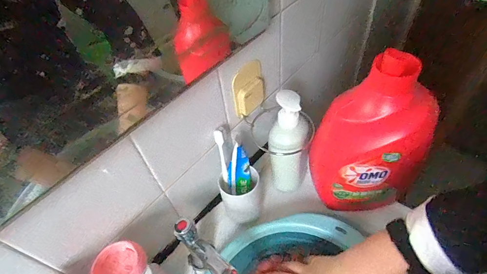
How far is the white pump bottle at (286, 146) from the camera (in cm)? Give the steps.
Opposite edges: (292, 90), (282, 191)
Real size ~ 18.6 cm
Size in the image = sqrt((292 - 282)**2 + (191 - 90)**2) = 101 px
Focal length ~ 280 px
Depth = focal length * real size / size in the image = 280 * 18.6 / 101 = 51.6 cm
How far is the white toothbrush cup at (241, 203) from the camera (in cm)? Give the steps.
Opposite edges: (221, 177), (235, 222)
Real size ~ 8.3 cm
Size in the image = sqrt((235 - 221)**2 + (222 - 177)**2) = 47 px
Depth = focal length * real size / size in the image = 280 * 8.3 / 47 = 49.4 cm
